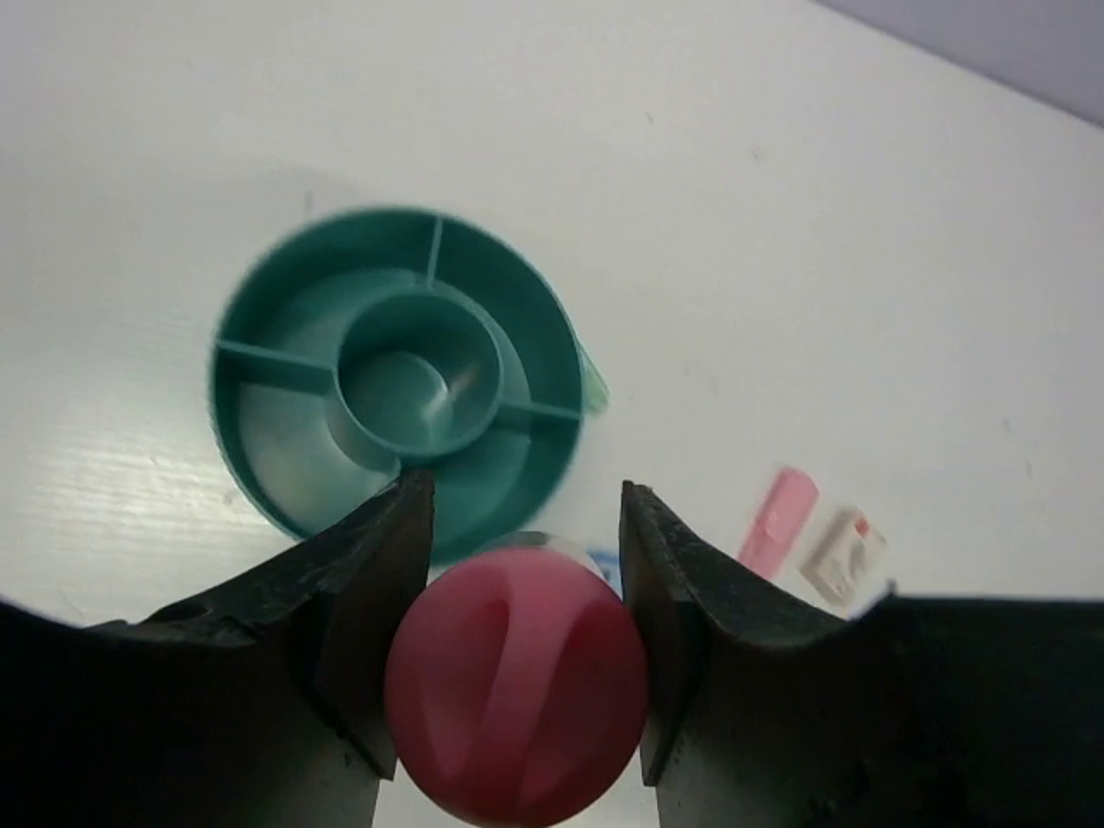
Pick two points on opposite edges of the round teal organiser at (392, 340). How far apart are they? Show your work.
Real span ≈ 14.3 cm
Opposite edges: (215, 345), (581, 417)
Span in the image = √((581 − 215)² + (417 − 345)²) = 373 px
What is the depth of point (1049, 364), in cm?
53.4
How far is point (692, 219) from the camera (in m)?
0.442
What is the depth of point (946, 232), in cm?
52.0
